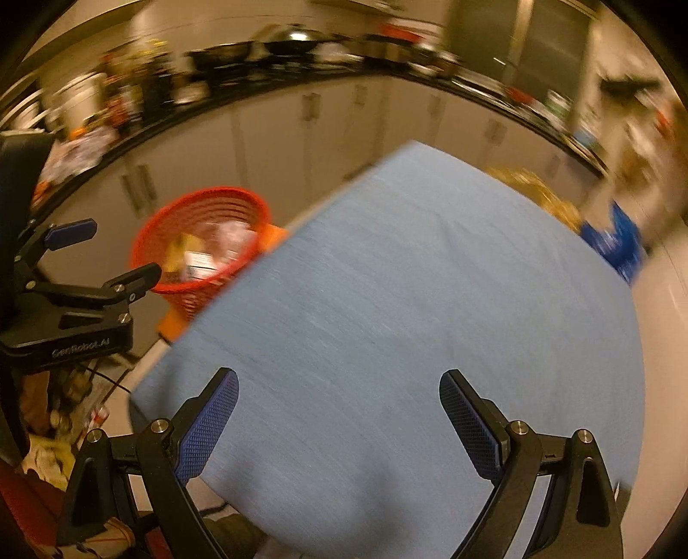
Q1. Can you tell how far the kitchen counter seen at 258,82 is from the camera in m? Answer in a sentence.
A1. I'd estimate 0.688 m.

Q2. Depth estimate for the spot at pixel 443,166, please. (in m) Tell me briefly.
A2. About 0.474 m.

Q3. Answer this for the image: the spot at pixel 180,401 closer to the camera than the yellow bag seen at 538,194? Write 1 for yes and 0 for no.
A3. 1

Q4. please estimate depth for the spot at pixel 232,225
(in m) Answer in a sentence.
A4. It's about 0.345 m away.

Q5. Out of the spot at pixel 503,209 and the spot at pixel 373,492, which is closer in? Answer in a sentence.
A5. Pretty sure it's the spot at pixel 373,492.

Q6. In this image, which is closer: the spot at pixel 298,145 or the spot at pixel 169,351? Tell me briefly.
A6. Going with the spot at pixel 169,351.

